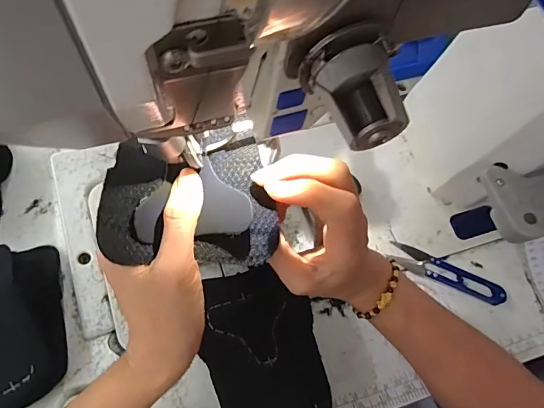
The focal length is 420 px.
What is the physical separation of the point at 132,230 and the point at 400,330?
0.718 feet

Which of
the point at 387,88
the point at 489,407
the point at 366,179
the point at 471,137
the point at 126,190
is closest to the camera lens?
the point at 387,88

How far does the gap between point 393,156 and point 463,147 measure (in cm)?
7.4

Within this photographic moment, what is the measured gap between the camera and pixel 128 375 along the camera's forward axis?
0.238 meters

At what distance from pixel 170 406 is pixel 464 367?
0.247m

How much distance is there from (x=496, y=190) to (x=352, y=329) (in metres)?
0.176

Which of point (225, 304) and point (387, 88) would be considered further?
point (225, 304)

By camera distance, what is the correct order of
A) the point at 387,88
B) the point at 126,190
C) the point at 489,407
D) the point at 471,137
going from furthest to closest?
the point at 471,137 > the point at 489,407 > the point at 126,190 > the point at 387,88

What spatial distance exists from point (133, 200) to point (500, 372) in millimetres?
314

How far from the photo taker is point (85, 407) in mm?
242

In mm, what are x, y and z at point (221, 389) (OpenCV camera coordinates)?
(-41, 149, 326)

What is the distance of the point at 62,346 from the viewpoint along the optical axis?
0.364 metres

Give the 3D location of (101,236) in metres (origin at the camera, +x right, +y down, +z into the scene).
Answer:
(-0.091, 0.017, 0.216)

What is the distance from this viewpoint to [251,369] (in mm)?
321

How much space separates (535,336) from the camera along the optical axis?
0.401m

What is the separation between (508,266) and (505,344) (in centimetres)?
7.9

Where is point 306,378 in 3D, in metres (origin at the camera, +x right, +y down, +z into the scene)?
(0.027, 0.138, 0.324)

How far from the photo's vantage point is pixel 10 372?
1.075ft

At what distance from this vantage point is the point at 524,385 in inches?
13.48

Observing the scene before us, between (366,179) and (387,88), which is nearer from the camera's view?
(387,88)

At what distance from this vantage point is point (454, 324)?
338 mm

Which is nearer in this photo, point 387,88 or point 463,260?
point 387,88

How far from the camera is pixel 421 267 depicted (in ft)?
1.392
